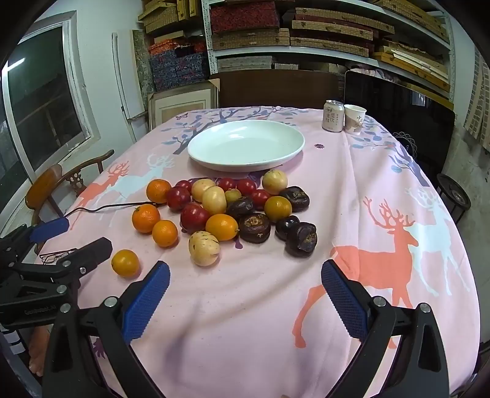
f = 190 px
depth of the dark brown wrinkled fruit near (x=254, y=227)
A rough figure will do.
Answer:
23 centimetres.
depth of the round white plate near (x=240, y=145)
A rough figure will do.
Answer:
43 centimetres.
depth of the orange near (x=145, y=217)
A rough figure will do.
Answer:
25 centimetres.
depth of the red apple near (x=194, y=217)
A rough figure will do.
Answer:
24 centimetres.
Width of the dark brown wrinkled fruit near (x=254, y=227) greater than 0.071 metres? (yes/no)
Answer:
No.
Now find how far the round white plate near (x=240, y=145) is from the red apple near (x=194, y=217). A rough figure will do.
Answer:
25 centimetres.
